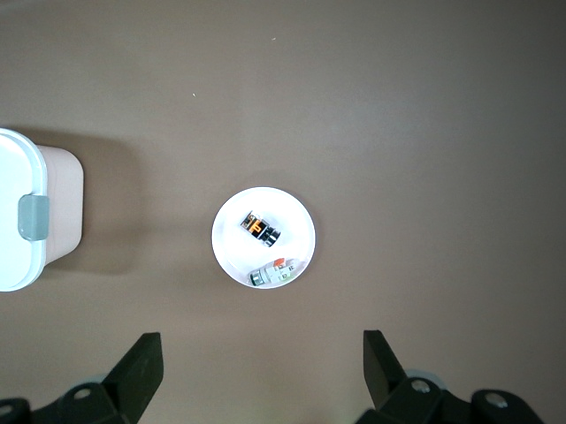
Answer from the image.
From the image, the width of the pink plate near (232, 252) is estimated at 18.7 cm.
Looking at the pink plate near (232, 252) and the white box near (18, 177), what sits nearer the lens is the white box.
